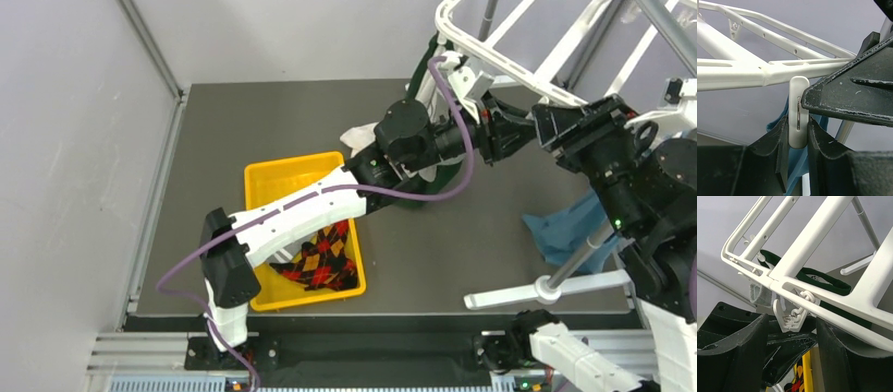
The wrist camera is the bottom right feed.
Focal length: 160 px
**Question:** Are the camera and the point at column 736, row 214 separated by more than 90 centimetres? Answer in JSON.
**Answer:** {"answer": false}

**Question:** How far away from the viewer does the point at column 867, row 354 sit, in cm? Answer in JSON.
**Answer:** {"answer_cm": 6.5}

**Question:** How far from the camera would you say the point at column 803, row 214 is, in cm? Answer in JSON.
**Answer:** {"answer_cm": 62.1}

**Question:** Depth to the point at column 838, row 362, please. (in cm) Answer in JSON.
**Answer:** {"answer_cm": 7.5}

